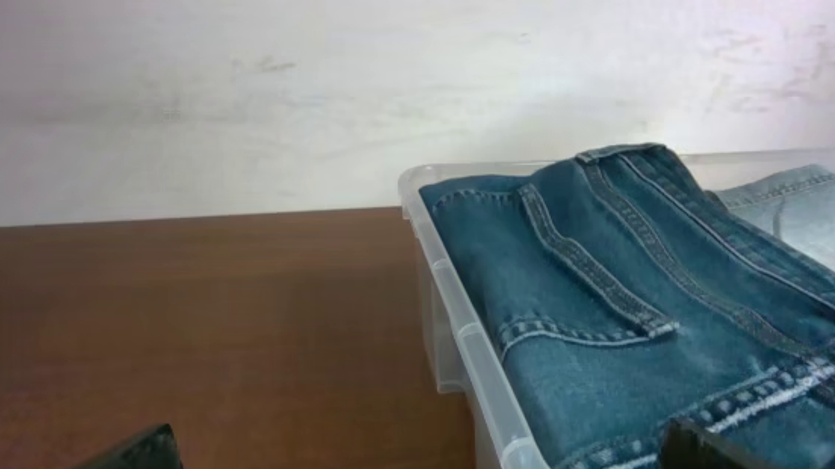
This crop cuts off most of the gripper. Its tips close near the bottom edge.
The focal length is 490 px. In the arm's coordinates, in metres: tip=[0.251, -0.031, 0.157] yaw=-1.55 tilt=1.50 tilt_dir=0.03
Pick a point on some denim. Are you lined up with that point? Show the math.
Denim: at (661, 316)
Where the gripper would land if lowered straight down: below the image
Offset right in the image ≈ 0.104 m
Offset up in the image ≈ 0.111 m
Image right, in the arm's axes = (cos(yaw), sin(yaw)) = (cos(-1.55), sin(-1.55)) = (0.021, -1.000)
Image up, in the arm's axes = (-sin(yaw), cos(yaw)) = (1.000, 0.021)
Move = offset right * image right + offset up * image up = 0.104 * (0.021, -1.000) + 0.111 * (1.000, 0.021) = (0.113, -0.102) m
Target = tip + move = (0.251, -0.031) + (0.113, -0.102) = (0.364, -0.133) m
Length of the move = sqrt(0.113^2 + (-0.102)^2) = 0.152 m
Lined up (within 0.02 m)? 0.152 >= 0.02, so no
